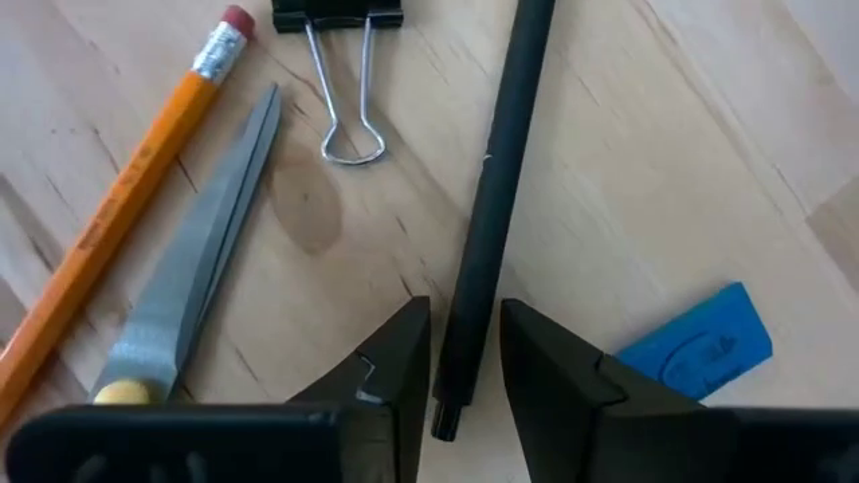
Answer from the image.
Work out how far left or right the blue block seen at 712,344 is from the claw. right by 6.4 centimeters
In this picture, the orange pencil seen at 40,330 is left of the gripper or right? left
